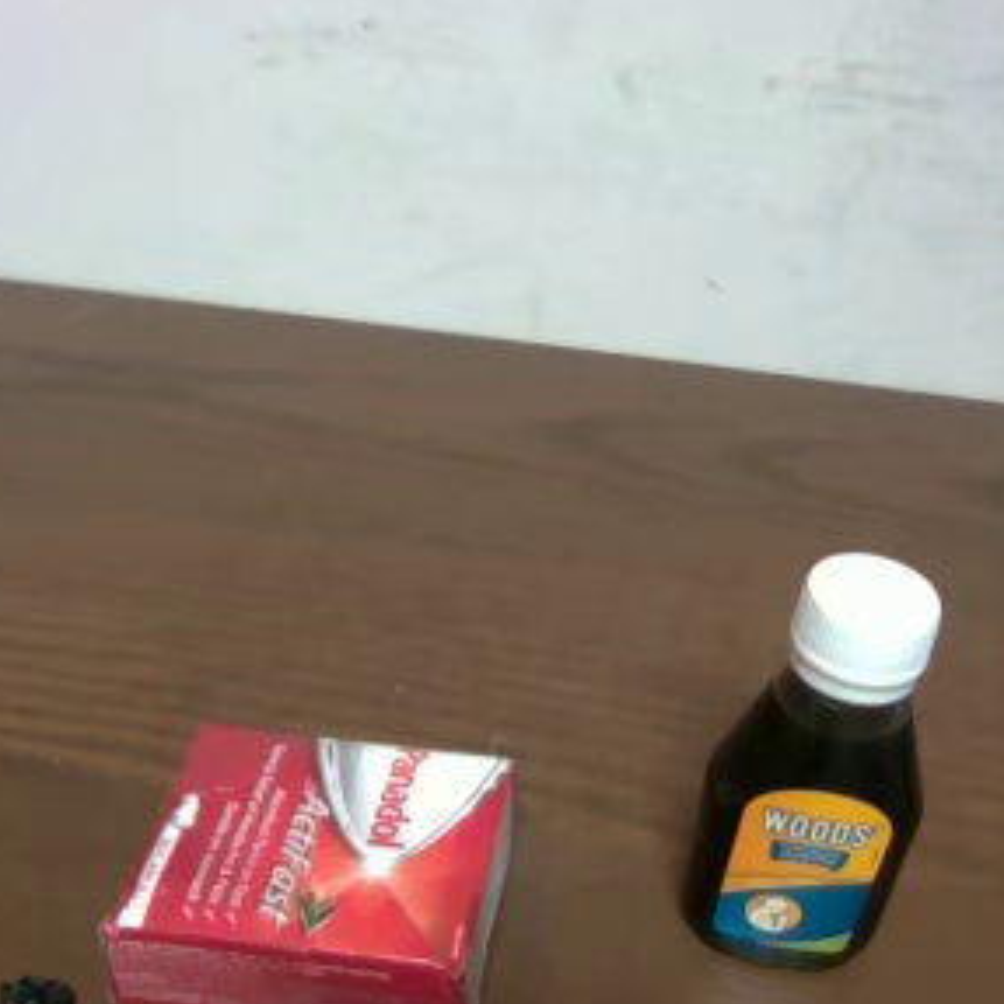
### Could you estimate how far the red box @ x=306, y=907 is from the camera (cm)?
26.1

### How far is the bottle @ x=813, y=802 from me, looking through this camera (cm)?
26.2

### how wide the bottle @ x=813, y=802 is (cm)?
4.5

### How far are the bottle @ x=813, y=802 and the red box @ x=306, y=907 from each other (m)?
0.119

